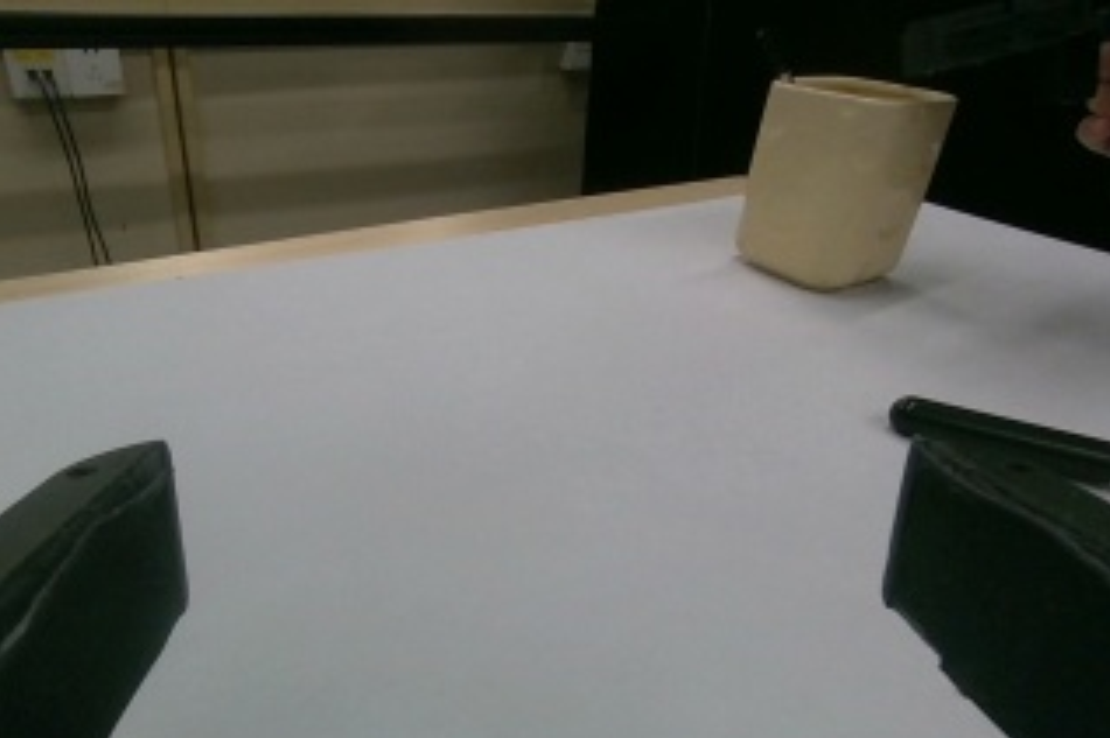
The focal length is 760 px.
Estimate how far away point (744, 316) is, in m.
0.418
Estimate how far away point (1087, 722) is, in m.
0.068
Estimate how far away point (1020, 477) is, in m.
0.079
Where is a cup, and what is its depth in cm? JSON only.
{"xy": [852, 131], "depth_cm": 40.2}
